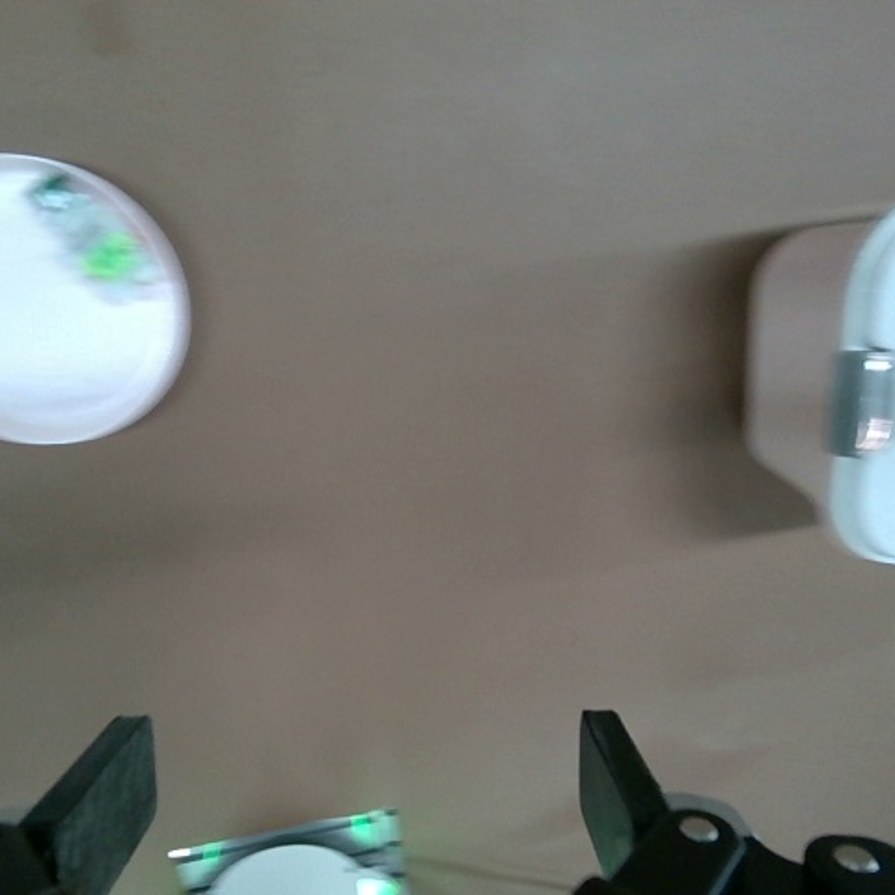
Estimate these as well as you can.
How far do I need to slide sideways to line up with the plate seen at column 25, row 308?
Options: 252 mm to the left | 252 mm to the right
252 mm to the left

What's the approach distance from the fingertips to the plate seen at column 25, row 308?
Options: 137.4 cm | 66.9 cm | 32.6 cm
32.6 cm

